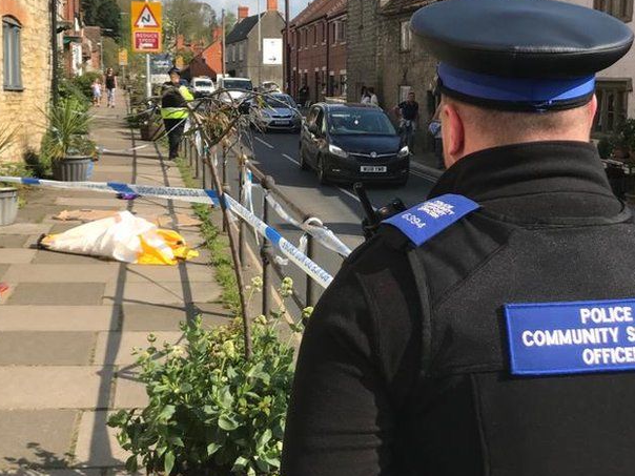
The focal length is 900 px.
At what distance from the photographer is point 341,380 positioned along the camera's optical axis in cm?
142

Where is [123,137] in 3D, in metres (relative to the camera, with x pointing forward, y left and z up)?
(27.20, 5.92, 3.08)

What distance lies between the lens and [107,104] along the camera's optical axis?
165 feet

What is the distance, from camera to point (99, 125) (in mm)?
32111

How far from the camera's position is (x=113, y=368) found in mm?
5932

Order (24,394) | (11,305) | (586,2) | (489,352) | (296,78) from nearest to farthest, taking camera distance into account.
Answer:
(489,352), (24,394), (11,305), (586,2), (296,78)

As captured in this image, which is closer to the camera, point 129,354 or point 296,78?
point 129,354

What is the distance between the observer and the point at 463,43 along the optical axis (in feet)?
4.98

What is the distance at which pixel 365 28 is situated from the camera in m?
37.2

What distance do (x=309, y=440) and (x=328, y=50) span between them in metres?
50.0

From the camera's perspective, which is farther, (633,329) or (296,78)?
(296,78)

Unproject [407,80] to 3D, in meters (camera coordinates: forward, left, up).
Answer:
(30.50, -3.00, 5.29)

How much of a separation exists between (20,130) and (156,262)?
753cm

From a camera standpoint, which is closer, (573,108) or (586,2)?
(573,108)

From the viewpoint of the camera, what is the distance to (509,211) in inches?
60.1

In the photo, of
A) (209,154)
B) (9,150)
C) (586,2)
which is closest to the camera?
(209,154)

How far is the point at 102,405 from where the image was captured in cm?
522

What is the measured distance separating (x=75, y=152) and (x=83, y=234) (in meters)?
5.93

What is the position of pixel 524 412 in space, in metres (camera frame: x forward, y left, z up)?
(1.42, -0.32, -0.27)

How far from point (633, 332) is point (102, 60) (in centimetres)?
7960

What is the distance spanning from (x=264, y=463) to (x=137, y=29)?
1991 centimetres

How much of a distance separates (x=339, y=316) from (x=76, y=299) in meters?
6.73

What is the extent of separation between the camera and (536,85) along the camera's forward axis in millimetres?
1522
